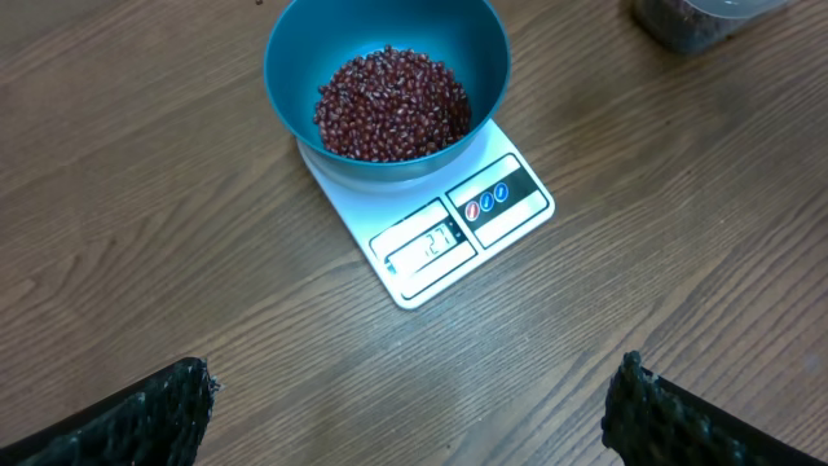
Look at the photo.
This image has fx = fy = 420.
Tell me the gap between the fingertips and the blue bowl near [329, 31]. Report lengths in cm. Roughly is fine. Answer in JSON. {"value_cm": 31}
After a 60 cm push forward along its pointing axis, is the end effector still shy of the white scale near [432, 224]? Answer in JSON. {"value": false}
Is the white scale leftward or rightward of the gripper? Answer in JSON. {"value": "right"}
